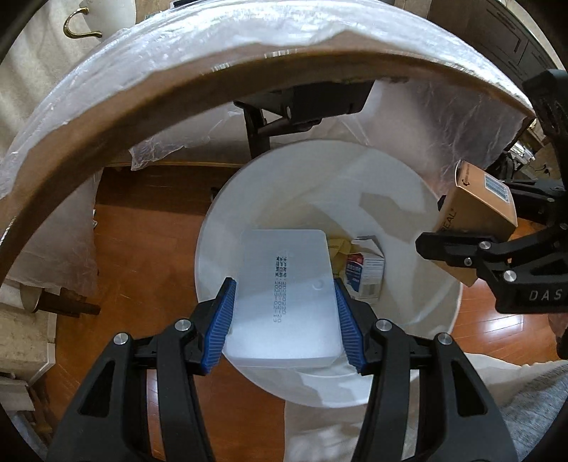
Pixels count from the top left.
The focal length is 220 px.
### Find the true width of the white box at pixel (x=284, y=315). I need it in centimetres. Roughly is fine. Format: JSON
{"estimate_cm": 5}

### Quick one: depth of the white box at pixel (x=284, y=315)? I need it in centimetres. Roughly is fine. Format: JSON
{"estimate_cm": 10}

